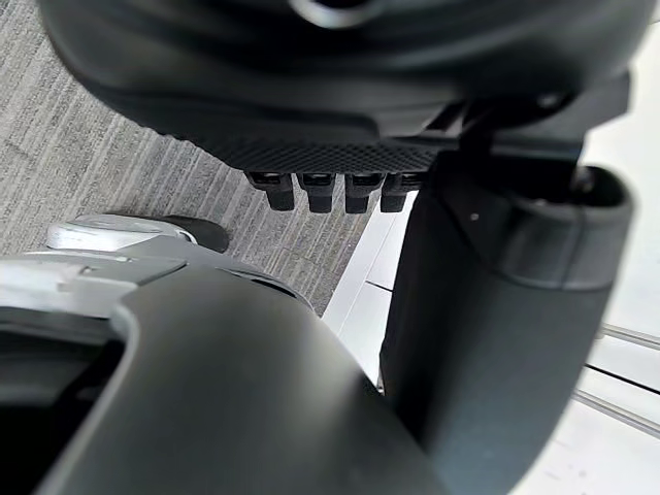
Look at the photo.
**Question:** How much distance separates the camera from the spot at pixel 590,391 (centimetres)?
**Answer:** 26.8

**Question:** i need the depth for the spot at pixel 364,288
Use centimetres.
**Answer:** 59.7

**Question:** In this picture, how far from the camera is the spot at pixel 321,301 (centimetres)?
**Answer:** 66.3

**Question:** What's the z-distance of the spot at pixel 182,275 from the camera (centimetres)?
**Answer:** 7.5

**Question:** Which of the spot at pixel 419,112 and the spot at pixel 29,75 is at the front, depth-wise?
**Answer:** spot at pixel 419,112

**Question:** In this picture, how far from the camera is the spot at pixel 286,310 (centimetres)?
**Answer:** 7.3

**Question:** Estimate the distance that separates the spot at pixel 182,275 and the spot at pixel 364,288. Use centimetres.
**Answer:** 53.1

